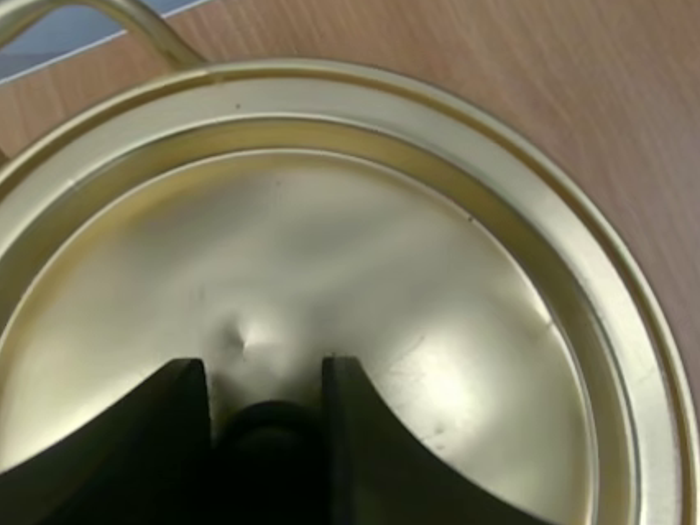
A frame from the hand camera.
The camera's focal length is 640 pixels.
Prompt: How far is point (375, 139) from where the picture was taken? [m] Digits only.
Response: 0.145

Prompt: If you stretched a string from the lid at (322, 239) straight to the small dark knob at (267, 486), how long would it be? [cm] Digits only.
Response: 5.8

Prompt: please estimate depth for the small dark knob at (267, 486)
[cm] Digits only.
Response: 11.6

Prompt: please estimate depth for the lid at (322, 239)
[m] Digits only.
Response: 0.152

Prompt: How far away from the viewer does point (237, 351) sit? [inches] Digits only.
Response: 5.9

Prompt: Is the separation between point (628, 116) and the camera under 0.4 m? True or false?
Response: True.

